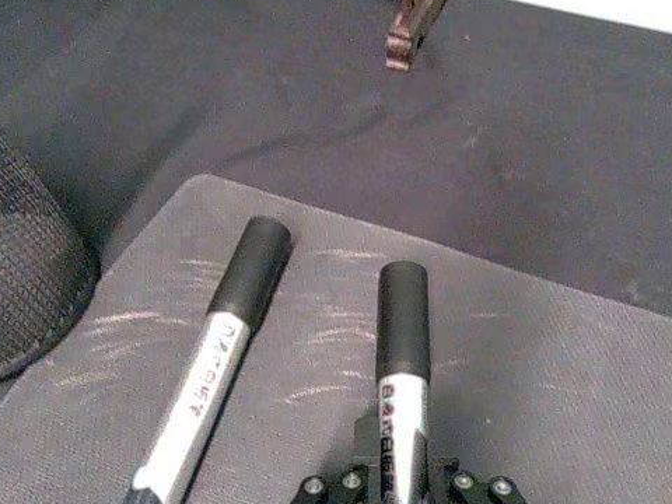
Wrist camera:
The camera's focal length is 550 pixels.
larger camera distance the mat @ [563, 387] or the spot at pixel [641, 35] = The spot at pixel [641, 35].
farthest of the spot at pixel [469, 350] and the spot at pixel [643, 149] = The spot at pixel [643, 149].
farthest of the spot at pixel [590, 129] and the spot at pixel [0, 476] = The spot at pixel [590, 129].
the spot at pixel [329, 305] depth from viewpoint = 8.8 inches.
measured distance the spot at pixel [590, 129] to the mat @ [563, 387] = 5.8 inches.
the spot at pixel [144, 224] / the spot at pixel [469, 350] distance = 6.0 inches.
the spot at pixel [144, 224] distance to camera = 10.0 inches.
